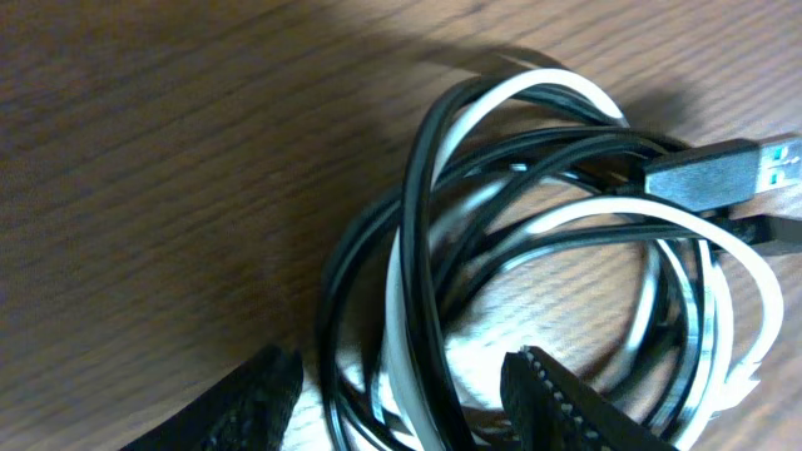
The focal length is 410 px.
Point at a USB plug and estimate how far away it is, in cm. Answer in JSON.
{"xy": [719, 169], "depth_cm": 9.0}
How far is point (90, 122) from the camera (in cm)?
8.3
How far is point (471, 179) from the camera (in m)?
0.099
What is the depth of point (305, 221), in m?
0.097
